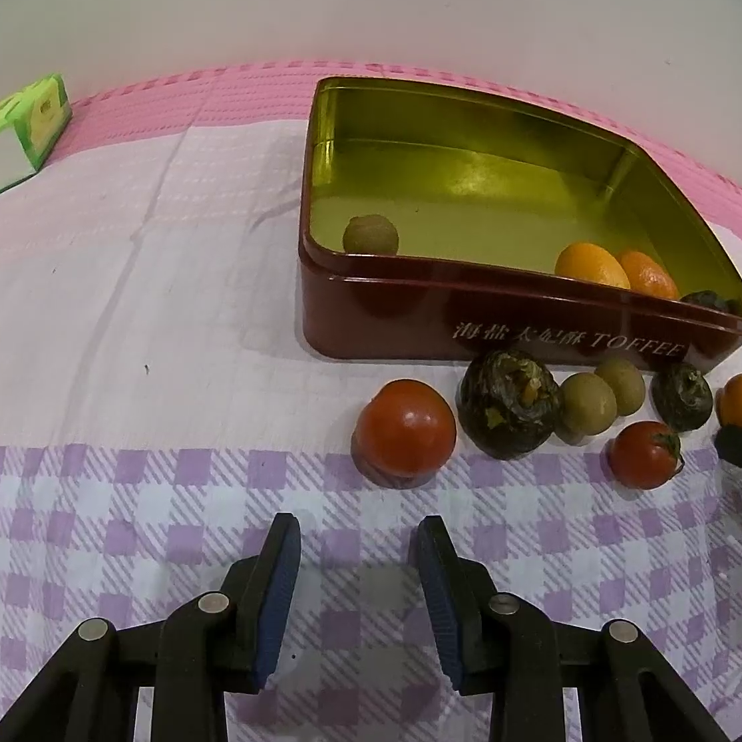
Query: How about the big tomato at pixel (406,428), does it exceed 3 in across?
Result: nope
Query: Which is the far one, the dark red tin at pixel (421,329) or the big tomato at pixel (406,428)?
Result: The dark red tin is further.
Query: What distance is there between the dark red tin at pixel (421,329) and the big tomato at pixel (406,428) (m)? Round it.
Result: roughly 0.04 m
